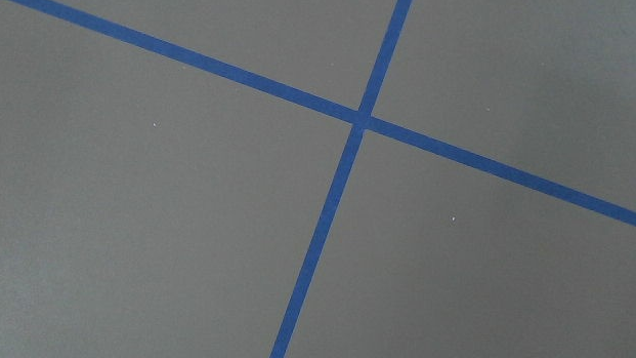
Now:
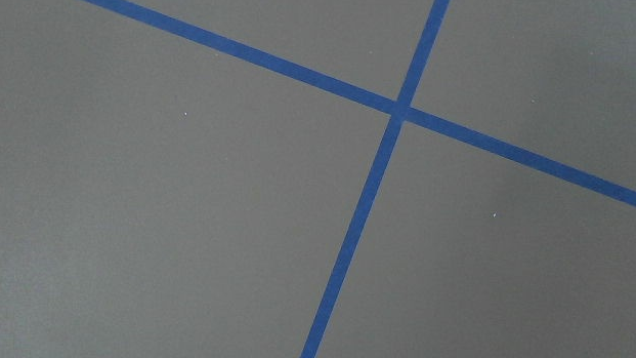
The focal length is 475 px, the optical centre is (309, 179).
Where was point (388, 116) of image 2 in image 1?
[350, 125]
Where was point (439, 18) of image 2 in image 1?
[397, 32]
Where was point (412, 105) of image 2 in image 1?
[372, 114]
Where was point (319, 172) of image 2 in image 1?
[284, 180]
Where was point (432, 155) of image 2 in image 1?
[393, 162]
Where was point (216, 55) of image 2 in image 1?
[184, 68]
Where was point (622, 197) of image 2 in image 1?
[575, 200]
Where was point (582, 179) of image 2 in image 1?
[536, 183]
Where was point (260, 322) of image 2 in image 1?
[230, 326]
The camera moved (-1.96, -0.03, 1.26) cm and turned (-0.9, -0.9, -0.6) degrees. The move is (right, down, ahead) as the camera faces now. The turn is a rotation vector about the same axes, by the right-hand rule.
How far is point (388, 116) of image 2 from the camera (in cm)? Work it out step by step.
Match in image 1: (350, 125)
Lens distortion: small
Corrected for the turn = (350, 125) rotated by (0.9, 0.9, 0.6) degrees = (358, 118)
Parallax in x = 358 - 388 = -30 px
Pixels from centre = 358 - 309 = 49 px
Depth = (focal length * move right - pixels from centre * move ahead) / parallax = (475 * (-1.96) - 49 * 1.26) / (-30) = (-931 - 61.74) / (-30) = -992.74 / (-30) = 33.1 cm
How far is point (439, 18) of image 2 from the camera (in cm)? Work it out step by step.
Match in image 1: (397, 32)
Lens distortion: small
Corrected for the turn = (397, 32) rotated by (0.9, 0.9, 0.6) degrees = (407, 24)
Parallax in x = 407 - 439 = -32 px
Pixels from centre = 407 - 309 = 98 px
Depth = (focal length * move right - pixels from centre * move ahead) / parallax = (475 * (-1.96) - 98 * 1.26) / (-32) = (-931 - 123.48) / (-32) = -1054.48 / (-32) = 33.0 cm
